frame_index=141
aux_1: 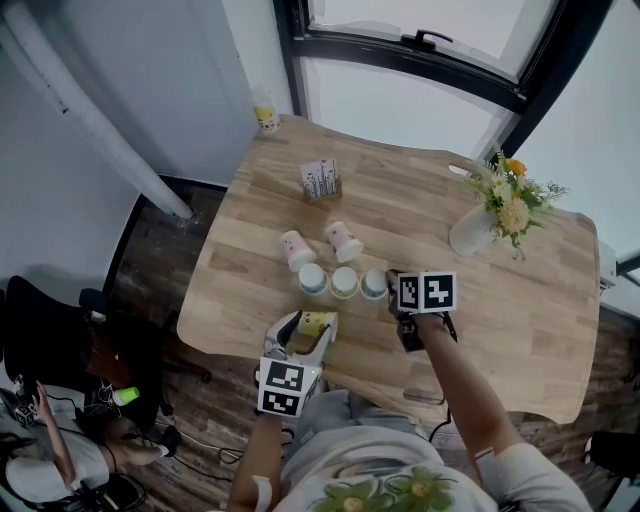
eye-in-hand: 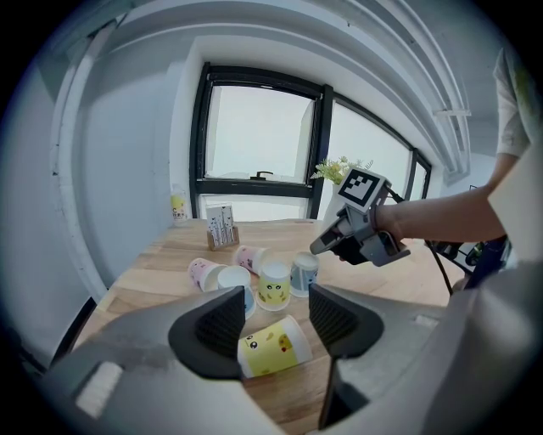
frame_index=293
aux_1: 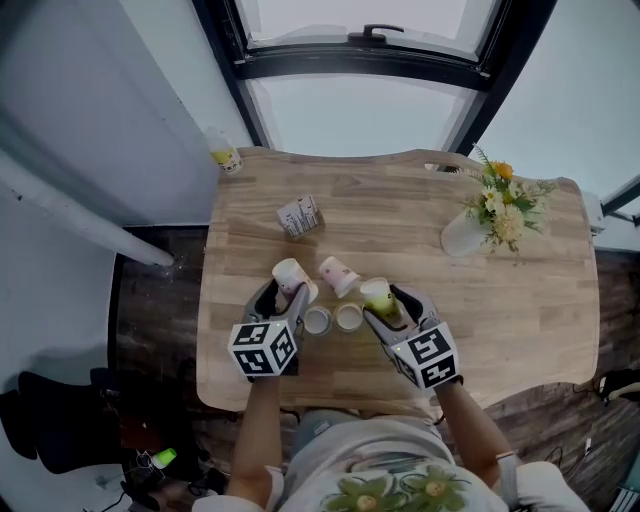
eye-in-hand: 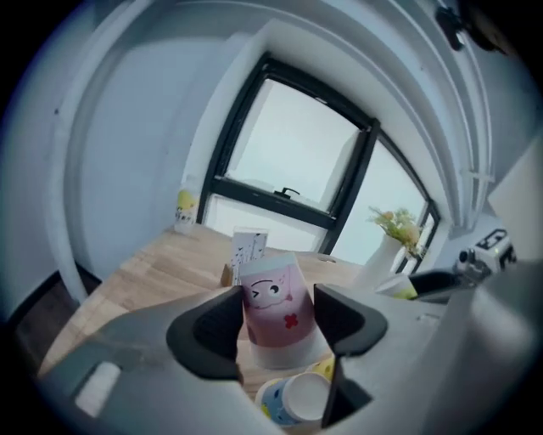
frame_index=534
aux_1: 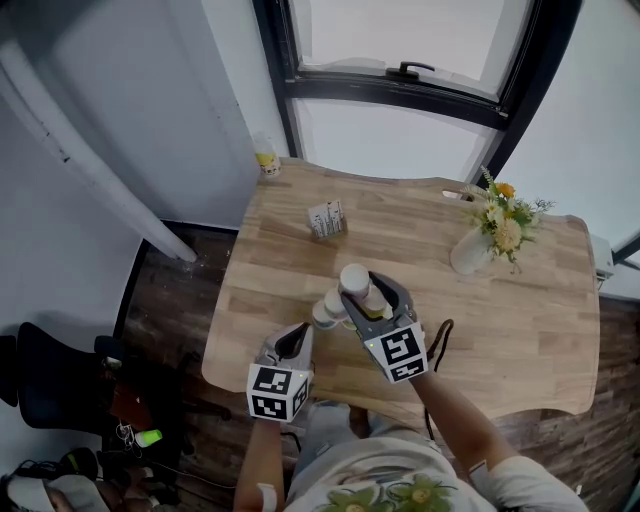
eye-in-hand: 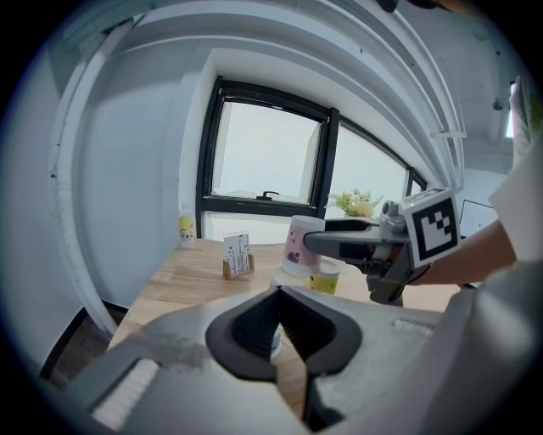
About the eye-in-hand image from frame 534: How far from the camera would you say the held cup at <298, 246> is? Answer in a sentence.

Its depth is about 17.4 cm.

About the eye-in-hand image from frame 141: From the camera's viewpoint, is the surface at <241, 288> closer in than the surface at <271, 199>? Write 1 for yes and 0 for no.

1

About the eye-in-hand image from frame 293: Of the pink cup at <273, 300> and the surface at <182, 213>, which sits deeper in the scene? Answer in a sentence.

It would be the surface at <182, 213>.

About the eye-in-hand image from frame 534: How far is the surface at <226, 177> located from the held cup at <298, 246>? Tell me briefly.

About 85.2 cm, straight-line.

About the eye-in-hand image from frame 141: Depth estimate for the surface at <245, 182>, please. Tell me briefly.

Close to 86.7 cm.

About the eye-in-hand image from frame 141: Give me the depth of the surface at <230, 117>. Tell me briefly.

73.9 cm or so.

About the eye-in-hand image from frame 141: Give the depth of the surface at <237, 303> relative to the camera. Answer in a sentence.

The depth is 9.4 cm.

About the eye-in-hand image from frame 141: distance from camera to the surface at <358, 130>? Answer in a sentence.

The camera is 92.6 cm from the surface at <358, 130>.

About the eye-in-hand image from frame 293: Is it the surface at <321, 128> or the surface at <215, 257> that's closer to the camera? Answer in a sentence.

The surface at <215, 257> is in front.

